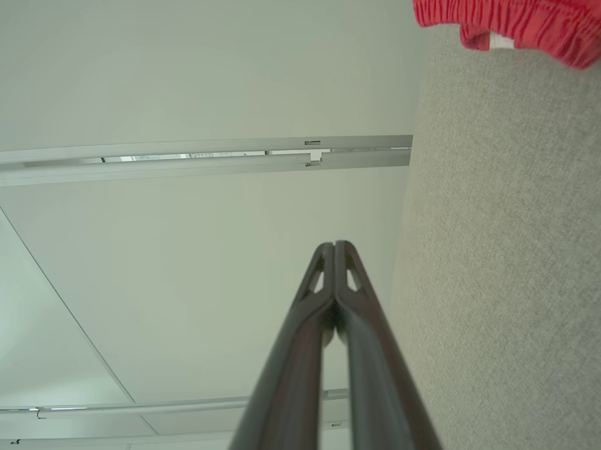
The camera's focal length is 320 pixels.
(1) I want to know how far the spot at pixel (x=499, y=60) is from the camera. Use millimetres. Answer in JSON.
Solution: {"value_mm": 208}
(2) Tell me the distance from the viewpoint to the spot at pixel (x=102, y=300). Use millimetres. Answer in JSON.
Solution: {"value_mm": 823}
(3) Depth reading at the spot at pixel (x=512, y=134), in millimetres? Answer in JSON.
Solution: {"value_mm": 193}
(4) Given 1000 mm, is the spot at pixel (x=151, y=320) nearer the camera than that? Answer in JSON.
Solution: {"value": true}
(5) What's the range from the camera to the spot at pixel (x=451, y=363), in millimetres? Answer in JSON.
Solution: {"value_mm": 290}
(6) Which is farther from the spot the photo was taken from, the spot at pixel (x=167, y=28) or the spot at pixel (x=86, y=244)? Answer in JSON.
Solution: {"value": "spot at pixel (x=86, y=244)"}
(7) How long would a straight line from the spot at pixel (x=102, y=300) to the spot at pixel (x=167, y=28) be, in millimetres? Answer in JSON.
Solution: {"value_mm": 658}
